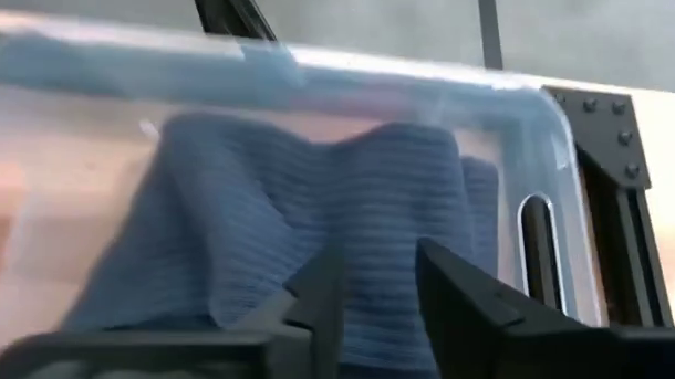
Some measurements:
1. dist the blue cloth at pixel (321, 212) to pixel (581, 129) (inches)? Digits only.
6.3
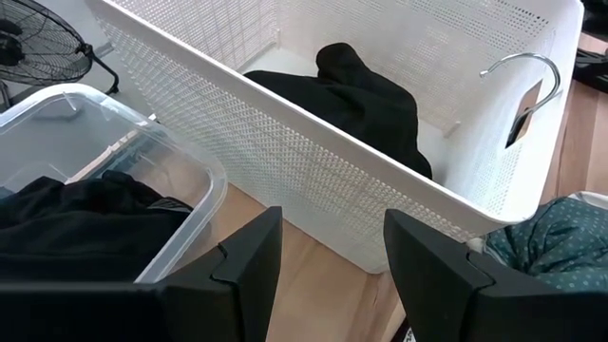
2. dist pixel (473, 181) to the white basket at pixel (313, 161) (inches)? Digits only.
6.8
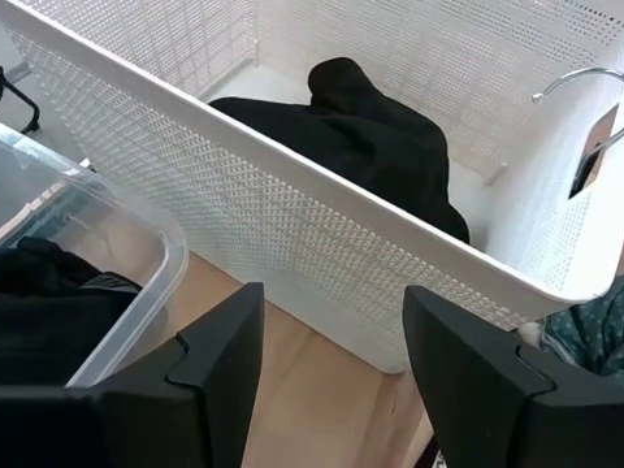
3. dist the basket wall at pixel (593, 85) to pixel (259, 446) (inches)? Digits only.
17.4
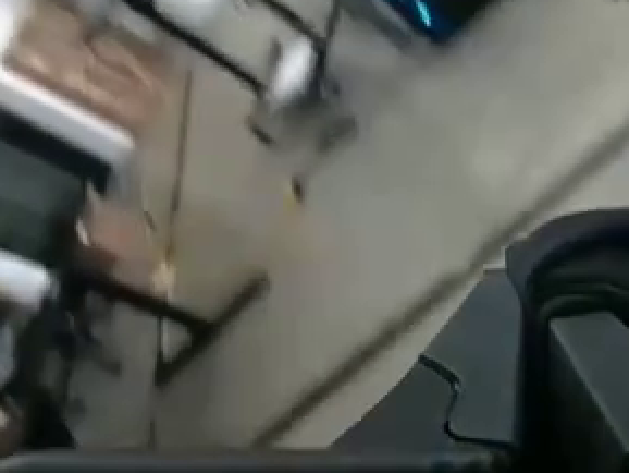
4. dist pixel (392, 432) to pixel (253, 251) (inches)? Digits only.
126.0
